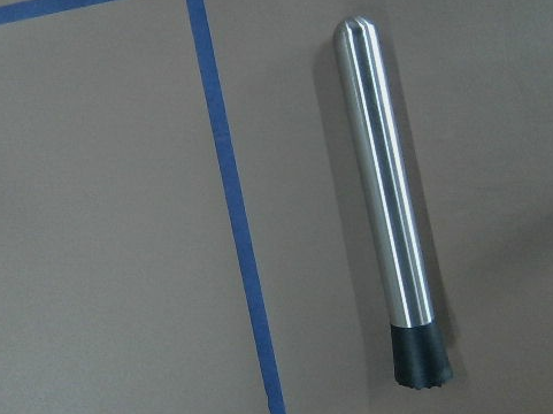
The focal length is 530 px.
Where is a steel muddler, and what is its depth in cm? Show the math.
Pixel: (385, 197)
Edge pixels: (347, 20), (426, 388)
Apparent size = sqrt((426 - 347)^2 + (388 - 20)^2) = 376 px
Physical size ≈ 20.8 cm
Depth = focal length * physical size / apparent size = 530 * 20.8 / 376 = 29.3 cm
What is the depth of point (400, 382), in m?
0.308
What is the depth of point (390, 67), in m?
0.304
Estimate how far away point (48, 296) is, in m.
0.317
